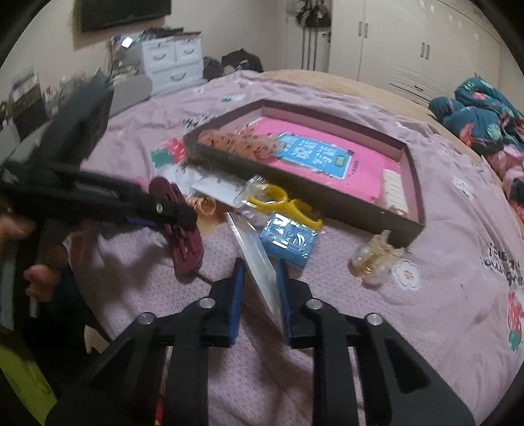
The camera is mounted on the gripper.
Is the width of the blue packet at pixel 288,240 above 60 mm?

No

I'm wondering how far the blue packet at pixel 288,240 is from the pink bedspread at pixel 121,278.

145 mm

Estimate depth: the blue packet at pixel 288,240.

148 mm

